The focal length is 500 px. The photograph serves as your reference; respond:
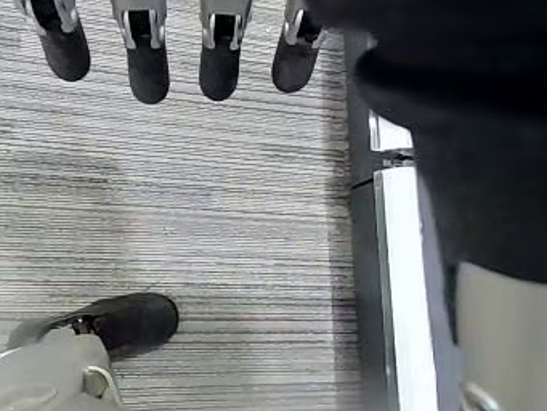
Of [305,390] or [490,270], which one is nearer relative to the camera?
[490,270]

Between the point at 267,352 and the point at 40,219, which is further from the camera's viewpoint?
the point at 267,352

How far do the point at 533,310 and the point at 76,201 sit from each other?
1.748 feet

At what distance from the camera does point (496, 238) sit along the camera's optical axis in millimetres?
66

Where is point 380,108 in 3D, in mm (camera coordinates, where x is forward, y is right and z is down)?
(67, 14, -13)

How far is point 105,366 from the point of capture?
33.3cm

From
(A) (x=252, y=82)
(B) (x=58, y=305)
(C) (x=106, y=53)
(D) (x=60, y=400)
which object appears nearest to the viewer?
(D) (x=60, y=400)

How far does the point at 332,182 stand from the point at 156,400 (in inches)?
13.30

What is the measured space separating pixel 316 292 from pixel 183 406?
20.5 cm

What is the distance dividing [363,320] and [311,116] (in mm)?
259

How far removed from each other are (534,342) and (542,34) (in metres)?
0.039

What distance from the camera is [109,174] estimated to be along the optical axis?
0.554 meters

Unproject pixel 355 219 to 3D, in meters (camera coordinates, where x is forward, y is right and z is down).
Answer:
(0.642, 0.098, 0.016)

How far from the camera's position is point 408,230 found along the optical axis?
0.520 meters

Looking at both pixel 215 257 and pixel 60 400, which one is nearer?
pixel 60 400

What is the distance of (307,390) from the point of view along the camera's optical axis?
0.612m

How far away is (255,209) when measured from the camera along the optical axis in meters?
0.616

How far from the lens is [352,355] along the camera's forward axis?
0.637 m

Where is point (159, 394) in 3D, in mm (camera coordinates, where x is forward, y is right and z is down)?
(550, -127, 209)

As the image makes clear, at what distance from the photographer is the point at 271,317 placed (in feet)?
1.991

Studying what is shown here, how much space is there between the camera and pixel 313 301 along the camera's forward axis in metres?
0.629

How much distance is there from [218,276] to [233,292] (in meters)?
0.026

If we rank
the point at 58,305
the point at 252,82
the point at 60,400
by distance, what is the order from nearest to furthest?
the point at 60,400 → the point at 58,305 → the point at 252,82
